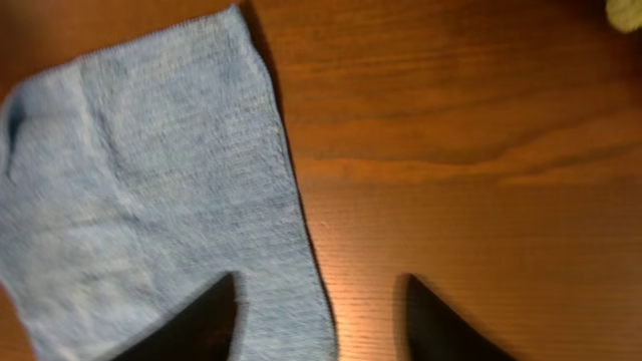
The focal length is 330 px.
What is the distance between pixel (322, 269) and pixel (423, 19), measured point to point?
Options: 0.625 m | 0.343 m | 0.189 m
0.189 m
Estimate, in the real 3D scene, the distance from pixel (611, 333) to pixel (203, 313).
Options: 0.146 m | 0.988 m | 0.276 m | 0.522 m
0.276 m
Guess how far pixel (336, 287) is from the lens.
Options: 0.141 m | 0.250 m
0.250 m
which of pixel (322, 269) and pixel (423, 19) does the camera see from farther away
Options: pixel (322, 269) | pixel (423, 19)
pixel (322, 269)
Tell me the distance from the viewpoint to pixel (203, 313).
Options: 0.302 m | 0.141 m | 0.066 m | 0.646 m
0.066 m
